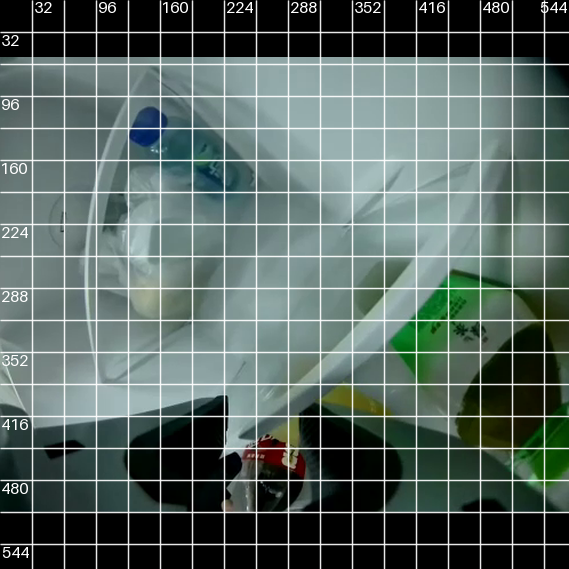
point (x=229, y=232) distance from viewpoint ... 36 centimeters
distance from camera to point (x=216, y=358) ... 38 centimeters
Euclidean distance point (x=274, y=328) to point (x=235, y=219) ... 26 centimeters
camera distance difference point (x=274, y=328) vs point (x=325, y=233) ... 6 centimeters
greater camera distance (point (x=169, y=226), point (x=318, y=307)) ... point (x=318, y=307)
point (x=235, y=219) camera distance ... 36 centimeters
